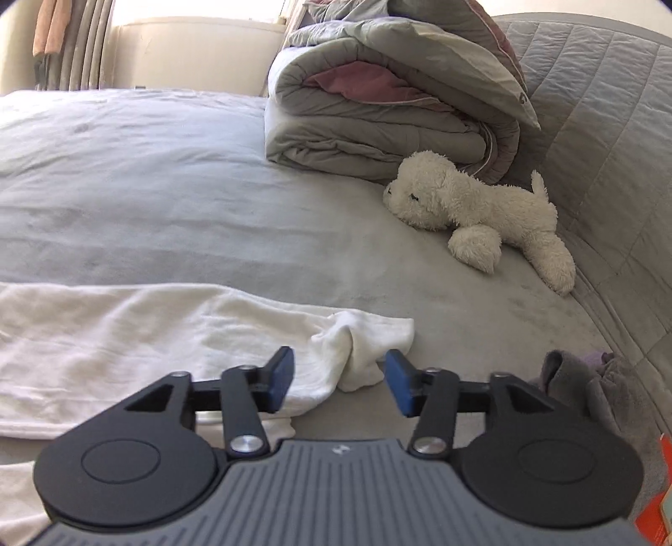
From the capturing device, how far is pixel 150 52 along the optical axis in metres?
1.510

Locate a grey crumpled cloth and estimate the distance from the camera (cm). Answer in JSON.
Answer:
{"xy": [588, 387], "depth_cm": 16.1}

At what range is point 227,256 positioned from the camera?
10.64 inches

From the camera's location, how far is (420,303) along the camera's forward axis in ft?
0.957

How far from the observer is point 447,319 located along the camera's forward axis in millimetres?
282

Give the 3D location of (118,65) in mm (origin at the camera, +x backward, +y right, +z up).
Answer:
(-1474, -1651, 1597)

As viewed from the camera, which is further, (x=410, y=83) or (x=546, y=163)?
(x=546, y=163)

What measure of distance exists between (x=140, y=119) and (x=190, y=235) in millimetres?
561

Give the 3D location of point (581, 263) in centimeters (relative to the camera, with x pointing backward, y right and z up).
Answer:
(-41.0, 41.0, 2.5)

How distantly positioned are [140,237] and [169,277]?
0.068 meters

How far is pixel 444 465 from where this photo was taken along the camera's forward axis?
0.161 feet

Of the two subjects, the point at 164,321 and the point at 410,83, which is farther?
the point at 410,83

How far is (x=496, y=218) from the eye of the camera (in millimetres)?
404

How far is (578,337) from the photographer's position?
314 millimetres

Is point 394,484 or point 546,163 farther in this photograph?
point 546,163

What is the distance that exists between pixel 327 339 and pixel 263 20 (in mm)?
2469

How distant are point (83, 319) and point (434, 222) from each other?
42.0cm

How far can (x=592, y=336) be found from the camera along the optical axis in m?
0.321
